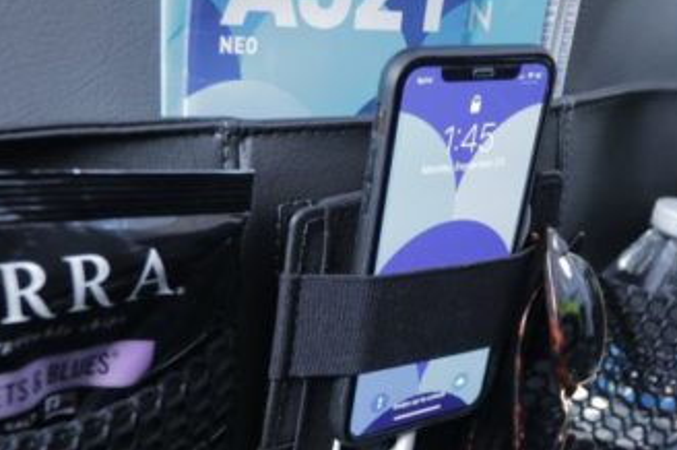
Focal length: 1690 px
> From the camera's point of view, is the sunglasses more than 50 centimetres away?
Yes.
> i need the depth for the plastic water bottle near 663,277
About 71.3 centimetres from the camera.
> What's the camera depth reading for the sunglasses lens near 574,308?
Around 64.9 centimetres.
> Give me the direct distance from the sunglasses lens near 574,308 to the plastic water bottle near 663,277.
It comes to 7.9 centimetres.
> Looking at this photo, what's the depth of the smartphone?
The smartphone sits about 61.0 centimetres away.
